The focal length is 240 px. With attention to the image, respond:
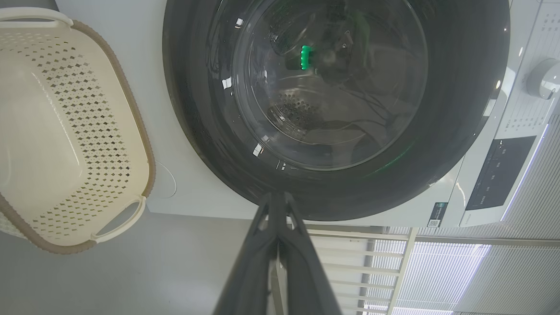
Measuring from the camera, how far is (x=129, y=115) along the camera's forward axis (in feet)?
1.323

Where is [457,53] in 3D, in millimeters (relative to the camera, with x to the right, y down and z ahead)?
(215, -127, 269)

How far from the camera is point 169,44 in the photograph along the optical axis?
32.7 centimetres

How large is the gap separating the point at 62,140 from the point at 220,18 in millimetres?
357

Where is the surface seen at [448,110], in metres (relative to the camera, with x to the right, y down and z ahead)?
(0.229, -0.064, 0.304)

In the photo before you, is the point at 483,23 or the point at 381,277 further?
the point at 381,277

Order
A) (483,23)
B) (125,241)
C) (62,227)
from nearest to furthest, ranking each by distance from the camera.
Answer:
(483,23)
(62,227)
(125,241)

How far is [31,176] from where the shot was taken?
1.174ft

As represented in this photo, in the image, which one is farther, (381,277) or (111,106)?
(381,277)

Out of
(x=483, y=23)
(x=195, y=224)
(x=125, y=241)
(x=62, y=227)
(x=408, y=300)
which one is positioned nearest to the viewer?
(x=483, y=23)

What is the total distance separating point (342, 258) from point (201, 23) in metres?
1.779

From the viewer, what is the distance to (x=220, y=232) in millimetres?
995

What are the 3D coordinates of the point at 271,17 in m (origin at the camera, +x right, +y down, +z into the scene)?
(-0.012, -0.204, 0.337)

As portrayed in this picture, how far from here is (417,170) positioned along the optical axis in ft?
1.152

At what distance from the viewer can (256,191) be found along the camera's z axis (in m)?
0.418

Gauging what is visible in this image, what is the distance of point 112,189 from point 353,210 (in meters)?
0.434

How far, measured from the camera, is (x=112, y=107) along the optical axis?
39.6 centimetres

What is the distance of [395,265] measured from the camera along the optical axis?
5.205ft

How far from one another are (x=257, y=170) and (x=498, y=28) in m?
0.367

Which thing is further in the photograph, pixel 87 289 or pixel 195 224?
pixel 195 224

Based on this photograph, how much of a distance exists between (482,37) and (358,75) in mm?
148

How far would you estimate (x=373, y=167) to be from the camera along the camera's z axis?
376mm

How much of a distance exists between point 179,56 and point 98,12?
6.70 inches
